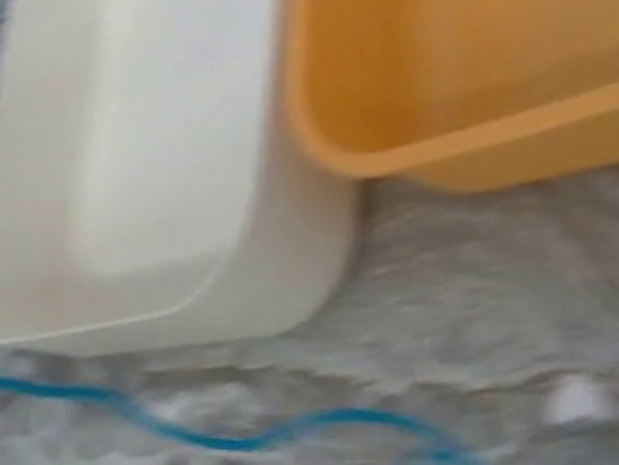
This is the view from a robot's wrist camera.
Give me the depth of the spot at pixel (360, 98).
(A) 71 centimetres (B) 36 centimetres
B
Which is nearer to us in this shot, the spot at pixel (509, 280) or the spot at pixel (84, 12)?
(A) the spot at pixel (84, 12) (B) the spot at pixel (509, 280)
B
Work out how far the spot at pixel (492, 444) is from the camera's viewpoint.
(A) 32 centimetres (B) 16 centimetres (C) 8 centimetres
A
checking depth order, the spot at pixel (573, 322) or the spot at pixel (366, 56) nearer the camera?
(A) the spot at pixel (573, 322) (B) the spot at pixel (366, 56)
A
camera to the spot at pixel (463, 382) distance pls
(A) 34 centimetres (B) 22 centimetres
A
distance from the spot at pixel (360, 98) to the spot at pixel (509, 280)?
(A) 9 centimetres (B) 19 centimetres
A
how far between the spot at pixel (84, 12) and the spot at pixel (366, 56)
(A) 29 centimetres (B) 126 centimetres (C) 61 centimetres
A
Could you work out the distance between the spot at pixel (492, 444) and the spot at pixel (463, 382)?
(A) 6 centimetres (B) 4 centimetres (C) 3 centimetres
C
